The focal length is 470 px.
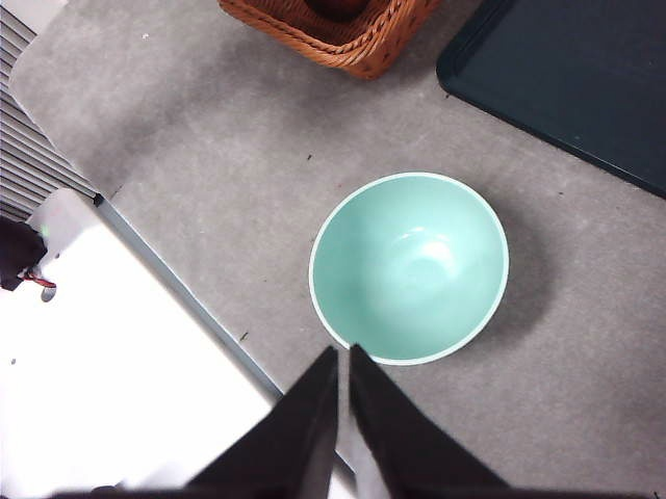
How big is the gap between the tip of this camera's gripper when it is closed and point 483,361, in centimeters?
19.7

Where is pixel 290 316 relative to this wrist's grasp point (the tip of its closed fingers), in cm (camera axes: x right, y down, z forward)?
(-3.9, 2.2, 23.0)

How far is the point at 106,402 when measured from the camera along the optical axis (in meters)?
0.383

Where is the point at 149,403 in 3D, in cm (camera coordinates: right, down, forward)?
(-15.0, 12.2, 36.9)

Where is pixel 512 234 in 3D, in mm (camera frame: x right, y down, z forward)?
(115, -9, 315)

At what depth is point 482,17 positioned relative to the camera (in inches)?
14.81

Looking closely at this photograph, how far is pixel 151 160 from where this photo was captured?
46.5 cm

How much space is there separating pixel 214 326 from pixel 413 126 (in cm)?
22.4

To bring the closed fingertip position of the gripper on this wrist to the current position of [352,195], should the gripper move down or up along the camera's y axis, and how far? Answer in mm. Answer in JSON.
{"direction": "up", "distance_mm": 62}

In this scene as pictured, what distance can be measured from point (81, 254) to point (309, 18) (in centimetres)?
31.3

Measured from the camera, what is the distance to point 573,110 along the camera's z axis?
0.324m

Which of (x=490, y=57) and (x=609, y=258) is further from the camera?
(x=490, y=57)

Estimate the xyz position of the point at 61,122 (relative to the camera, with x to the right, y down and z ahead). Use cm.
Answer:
(-32.0, -14.5, 54.1)

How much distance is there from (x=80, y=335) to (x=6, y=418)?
0.101 metres

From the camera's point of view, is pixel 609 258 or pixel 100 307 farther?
pixel 100 307

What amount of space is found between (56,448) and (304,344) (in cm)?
23.2

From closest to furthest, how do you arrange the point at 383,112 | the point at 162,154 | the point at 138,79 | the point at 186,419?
the point at 186,419
the point at 383,112
the point at 162,154
the point at 138,79

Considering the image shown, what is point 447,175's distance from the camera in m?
0.347

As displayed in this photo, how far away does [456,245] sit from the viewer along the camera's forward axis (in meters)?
0.311

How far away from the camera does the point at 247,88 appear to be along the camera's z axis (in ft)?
1.483

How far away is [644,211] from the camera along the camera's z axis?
290 millimetres

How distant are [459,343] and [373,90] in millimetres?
241

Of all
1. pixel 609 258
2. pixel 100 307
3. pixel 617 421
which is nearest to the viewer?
pixel 617 421

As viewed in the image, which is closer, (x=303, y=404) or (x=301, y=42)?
(x=303, y=404)

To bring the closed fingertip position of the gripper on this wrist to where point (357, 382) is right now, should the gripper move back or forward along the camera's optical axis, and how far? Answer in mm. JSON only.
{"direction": "back", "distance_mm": 24}

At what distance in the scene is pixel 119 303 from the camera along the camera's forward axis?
16.36 inches

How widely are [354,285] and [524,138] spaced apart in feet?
0.524
